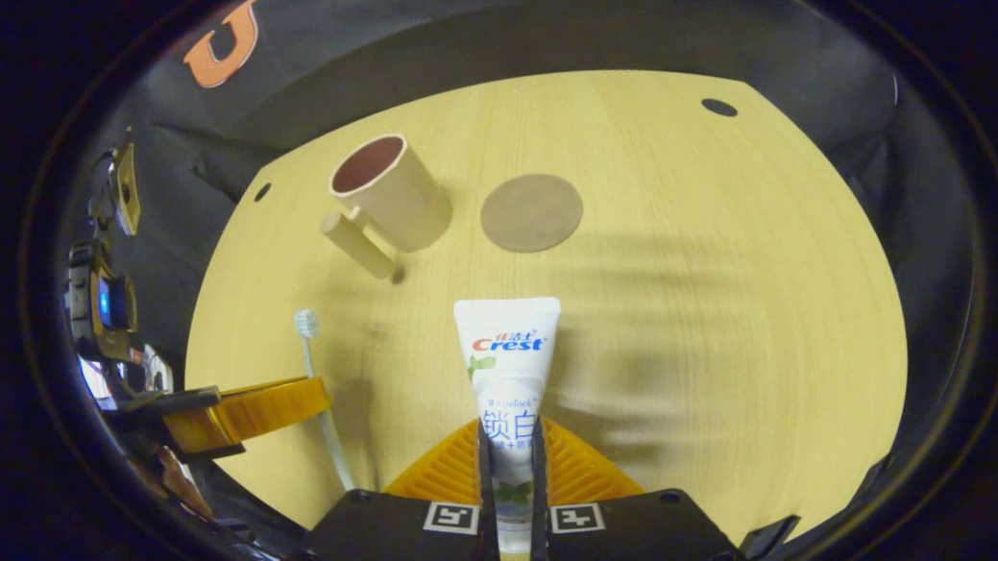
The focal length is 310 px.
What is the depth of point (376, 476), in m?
0.195
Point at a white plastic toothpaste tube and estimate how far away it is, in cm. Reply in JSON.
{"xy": [508, 326], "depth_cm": 13.3}
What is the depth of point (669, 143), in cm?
28.0
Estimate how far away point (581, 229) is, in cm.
25.0
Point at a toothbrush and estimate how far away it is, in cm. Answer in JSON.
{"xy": [304, 319], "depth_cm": 16.2}
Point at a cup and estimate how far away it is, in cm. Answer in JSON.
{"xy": [384, 186], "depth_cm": 19.5}
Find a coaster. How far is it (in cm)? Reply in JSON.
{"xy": [534, 206], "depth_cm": 26.7}
